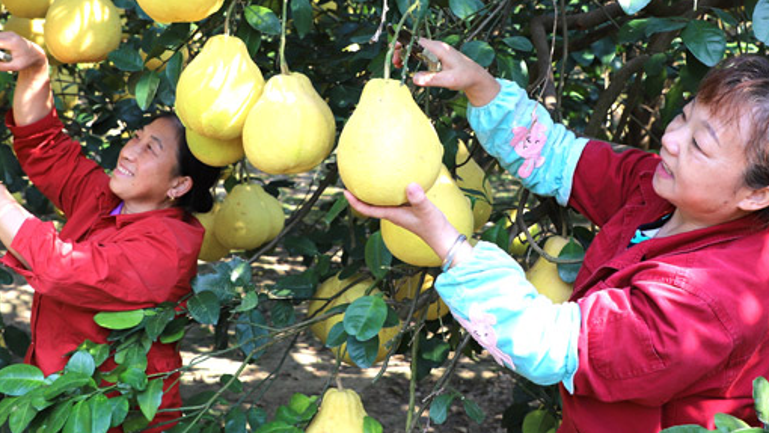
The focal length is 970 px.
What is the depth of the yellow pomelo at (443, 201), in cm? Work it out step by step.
Edge pixels: (393, 256), (465, 195)
Actual span ≈ 16.5 cm
Span in the image = √((465 - 393)² + (256 - 195)²) = 94 px
Distance from the camera = focal length · actual span / span in the image = 970 · 16.5 / 94 = 170.3 cm
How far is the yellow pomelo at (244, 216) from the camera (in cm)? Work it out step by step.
Edge pixels: (214, 216), (284, 216)
Actual span ≈ 18.7 cm
Span in the image = 284 - 214 = 70 px
Distance from the camera = focal length · actual span / span in the image = 970 · 18.7 / 70 = 259.1 cm
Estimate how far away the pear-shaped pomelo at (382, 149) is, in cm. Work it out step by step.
Edge pixels: (389, 78), (389, 206)
Actual span ≈ 19.1 cm
Span in the image = 206 - 78 = 128 px
Distance from the camera = focal length · actual span / span in the image = 970 · 19.1 / 128 = 144.7 cm
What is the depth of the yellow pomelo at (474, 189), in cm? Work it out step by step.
Edge pixels: (459, 144), (487, 222)
Actual span ≈ 19.7 cm
Span in the image = √((487 - 459)² + (222 - 144)²) = 83 px
Distance from the camera = focal length · actual span / span in the image = 970 · 19.7 / 83 = 230.2 cm
